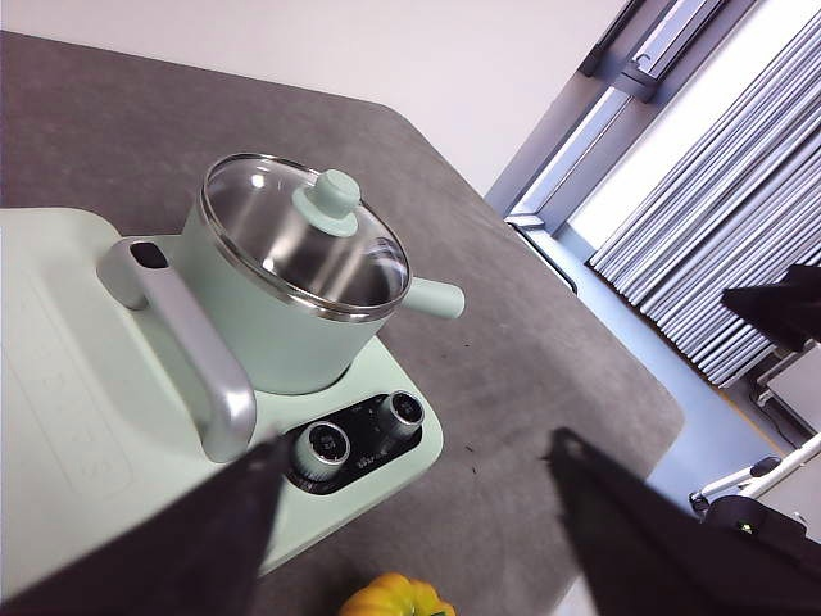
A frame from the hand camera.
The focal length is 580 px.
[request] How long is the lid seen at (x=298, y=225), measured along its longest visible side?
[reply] 15.5 centimeters
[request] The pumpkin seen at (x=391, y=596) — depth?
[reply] 34.6 centimeters
